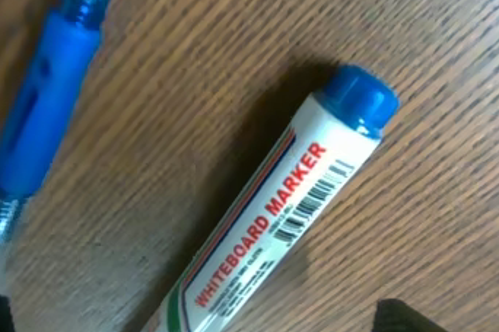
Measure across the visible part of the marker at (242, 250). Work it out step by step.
True span ≈ 1.4 cm
Opposite edges: (215, 228), (269, 273)
Span in the image = √((269 − 215)² + (273 − 228)²) = 70 px
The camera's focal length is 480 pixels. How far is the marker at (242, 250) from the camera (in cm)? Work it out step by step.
Distance = focal length × true span / span in the image = 480 × 1.4 / 70 = 9.6 cm
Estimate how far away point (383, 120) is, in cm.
8.5
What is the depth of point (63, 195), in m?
0.114
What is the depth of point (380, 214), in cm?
10.6
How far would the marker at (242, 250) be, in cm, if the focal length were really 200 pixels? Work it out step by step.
Distance = focal length × true span / span in the image = 200 × 1.4 / 70 = 4.0 cm
